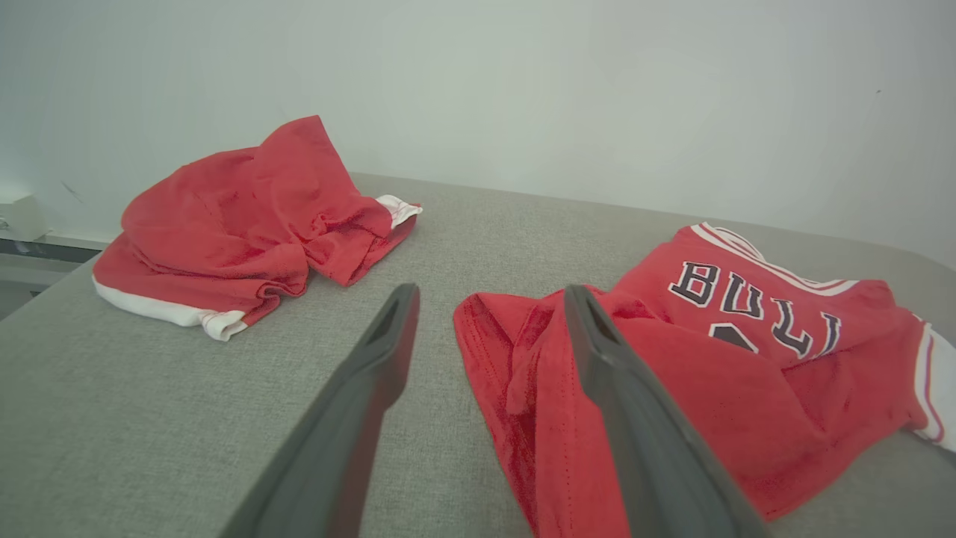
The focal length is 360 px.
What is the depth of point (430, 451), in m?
0.181
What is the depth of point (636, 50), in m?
0.547
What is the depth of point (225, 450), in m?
0.171
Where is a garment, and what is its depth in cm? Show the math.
Location: (257, 215)
Endpoints: (105, 298), (354, 186)
Apparent span = √((354 - 105)² + (298 - 186)²) = 273 px
Physical span ≈ 20.7 cm
Depth = focal length · physical span / apparent span = 360 · 20.7 / 273 = 27.3 cm
